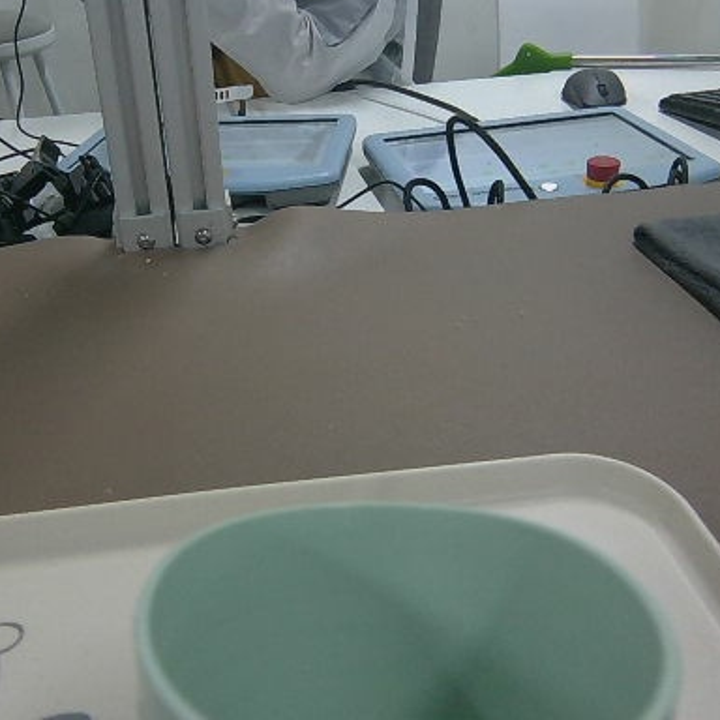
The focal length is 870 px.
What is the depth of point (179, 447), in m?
0.353
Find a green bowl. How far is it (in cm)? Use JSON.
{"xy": [327, 612], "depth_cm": 18.9}
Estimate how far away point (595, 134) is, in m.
0.925
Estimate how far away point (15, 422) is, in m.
0.374
